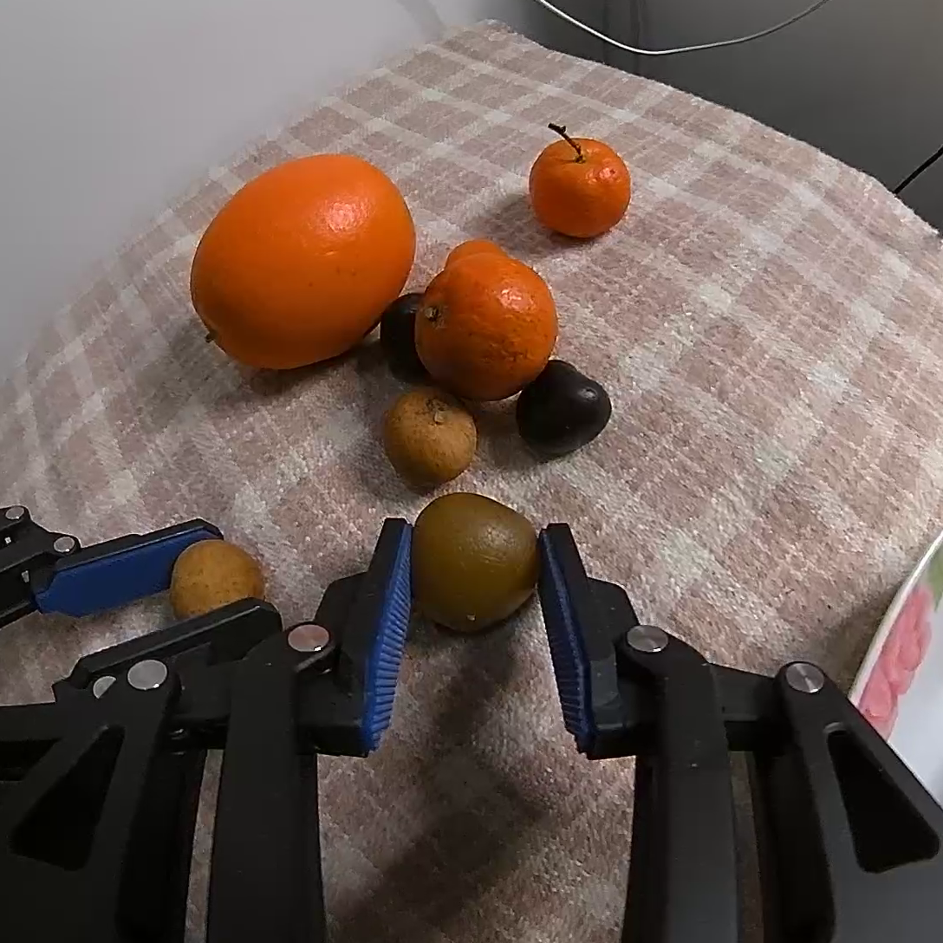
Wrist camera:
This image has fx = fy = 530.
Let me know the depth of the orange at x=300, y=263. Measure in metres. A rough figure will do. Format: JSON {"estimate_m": 0.15}
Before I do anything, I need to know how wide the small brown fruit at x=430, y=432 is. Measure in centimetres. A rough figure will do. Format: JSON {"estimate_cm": 3}
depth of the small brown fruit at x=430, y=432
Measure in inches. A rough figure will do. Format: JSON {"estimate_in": 6}
